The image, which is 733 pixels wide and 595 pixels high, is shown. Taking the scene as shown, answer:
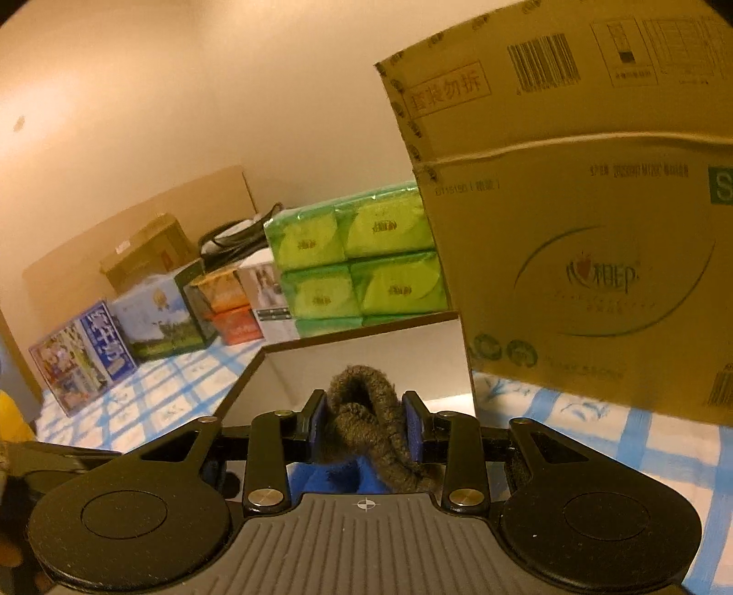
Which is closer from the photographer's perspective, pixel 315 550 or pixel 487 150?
pixel 315 550

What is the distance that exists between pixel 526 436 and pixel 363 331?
311 mm

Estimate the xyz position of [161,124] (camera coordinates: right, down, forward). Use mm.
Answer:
(-1092, -1023, 1375)

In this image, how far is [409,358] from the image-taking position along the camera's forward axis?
1.272 ft

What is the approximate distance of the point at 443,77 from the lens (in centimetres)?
25.9

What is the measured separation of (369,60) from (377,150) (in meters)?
0.319

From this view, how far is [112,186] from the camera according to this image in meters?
1.271

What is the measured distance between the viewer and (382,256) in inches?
17.59

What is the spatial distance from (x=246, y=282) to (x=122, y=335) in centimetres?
50.4

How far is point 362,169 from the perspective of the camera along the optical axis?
3.739 feet

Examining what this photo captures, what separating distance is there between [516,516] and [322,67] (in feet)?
4.423

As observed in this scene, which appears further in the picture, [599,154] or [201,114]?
[201,114]

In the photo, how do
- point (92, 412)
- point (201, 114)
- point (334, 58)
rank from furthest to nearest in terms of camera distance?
1. point (201, 114)
2. point (334, 58)
3. point (92, 412)

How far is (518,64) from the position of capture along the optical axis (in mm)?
202

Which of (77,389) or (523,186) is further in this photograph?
(77,389)

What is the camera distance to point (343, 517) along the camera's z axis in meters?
0.053

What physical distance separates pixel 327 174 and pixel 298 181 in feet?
0.672

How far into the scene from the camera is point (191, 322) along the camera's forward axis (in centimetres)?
77.1

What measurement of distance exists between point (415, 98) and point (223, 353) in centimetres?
66.4

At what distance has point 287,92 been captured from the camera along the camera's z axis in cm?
117.5

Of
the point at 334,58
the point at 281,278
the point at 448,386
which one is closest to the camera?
the point at 448,386

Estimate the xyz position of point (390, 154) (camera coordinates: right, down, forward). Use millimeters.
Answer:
(80, -526, 1026)

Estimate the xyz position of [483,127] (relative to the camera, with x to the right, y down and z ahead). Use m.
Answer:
(0.105, -0.171, 0.262)
